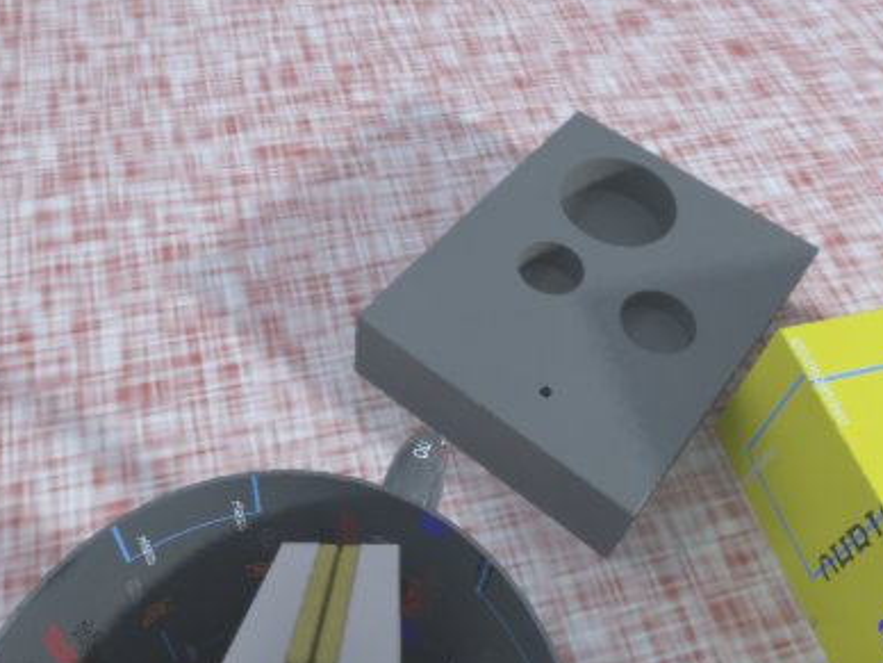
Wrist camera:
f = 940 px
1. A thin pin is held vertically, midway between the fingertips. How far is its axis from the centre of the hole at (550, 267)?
17.4 centimeters
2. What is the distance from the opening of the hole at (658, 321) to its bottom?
1.0 centimeters
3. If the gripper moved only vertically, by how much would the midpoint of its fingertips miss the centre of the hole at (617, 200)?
21.7 centimeters
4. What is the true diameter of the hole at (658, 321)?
2.7 centimeters
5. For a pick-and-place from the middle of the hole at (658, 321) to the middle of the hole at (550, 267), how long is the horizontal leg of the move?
4.2 centimeters
